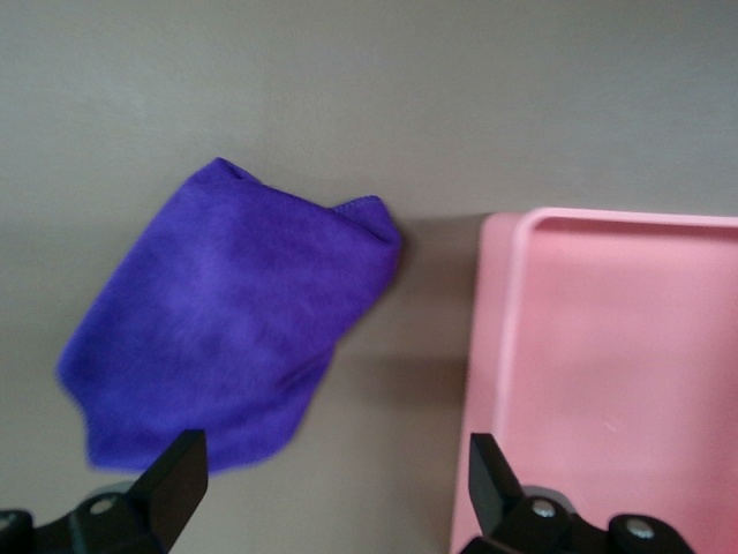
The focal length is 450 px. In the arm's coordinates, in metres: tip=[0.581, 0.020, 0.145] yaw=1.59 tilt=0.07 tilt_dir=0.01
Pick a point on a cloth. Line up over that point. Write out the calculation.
Cloth: at (220, 323)
Going straight down, the gripper lands at: (354, 325)
Offset right in the picture: about -0.091 m
Offset up in the picture: about 0.004 m
Picture right, in the arm's axes = (cos(yaw), sin(yaw)) = (cos(1.59), sin(1.59)) = (-0.019, 1.000)
Picture up, in the arm's axes = (-sin(yaw), cos(yaw)) = (-1.000, -0.019)
Move = offset right * picture right + offset up * picture up = -0.091 * (-0.019, 1.000) + 0.004 * (-1.000, -0.019) = (-0.002, -0.091) m
New position = tip + move = (0.581, 0.020) + (-0.002, -0.091) = (0.579, -0.071) m
Length of the move = sqrt((-0.002)^2 + (-0.091)^2) = 0.091 m
Already lined up (within 0.02 m)? 0.091 >= 0.02, so no
